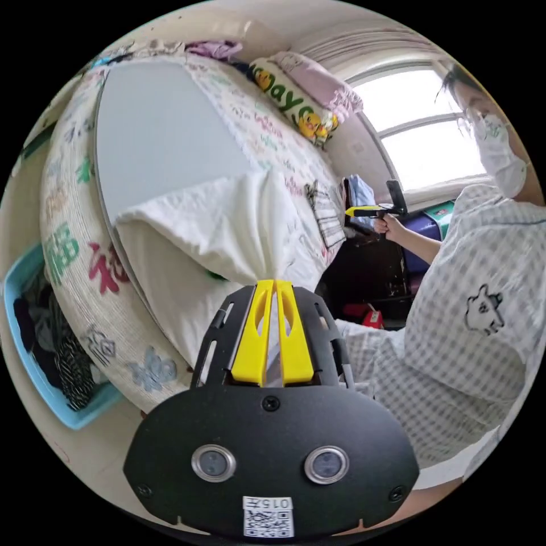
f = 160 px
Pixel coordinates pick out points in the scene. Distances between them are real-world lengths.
Next, the distance between pixel 165,361 and pixel 327,390. 14 in
Next, the distance between pixel 329,186 and pixel 349,183. 7 in
Next, the distance between pixel 180,348 and pixel 144,314. 4 in
what is distance of pixel 377,344 to the camera 17 in
Pixel 165,361: less than 20 in from camera? yes
What is the depth value of pixel 180,348? 11 in
which one closer to camera, pixel 329,186 or pixel 327,390? pixel 327,390
